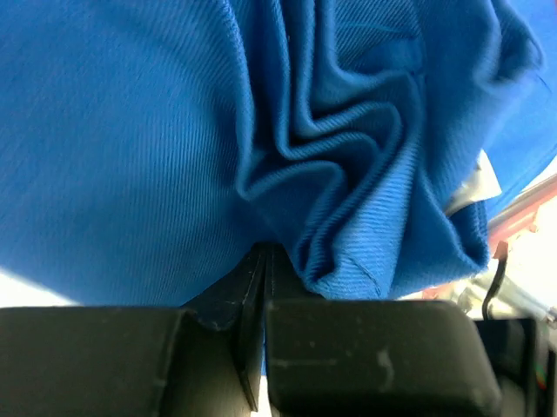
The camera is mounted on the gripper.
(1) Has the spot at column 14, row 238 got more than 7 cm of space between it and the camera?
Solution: yes
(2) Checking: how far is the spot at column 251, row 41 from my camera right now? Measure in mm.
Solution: Somewhere near 107 mm.
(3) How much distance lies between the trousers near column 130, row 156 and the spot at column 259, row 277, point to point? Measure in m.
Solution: Looks like 0.060 m.
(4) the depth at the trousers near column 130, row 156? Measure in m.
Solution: Close to 0.114 m.
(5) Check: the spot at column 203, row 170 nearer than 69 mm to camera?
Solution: no
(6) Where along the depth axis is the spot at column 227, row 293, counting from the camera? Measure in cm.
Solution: The camera is 8.9 cm from the spot at column 227, row 293.
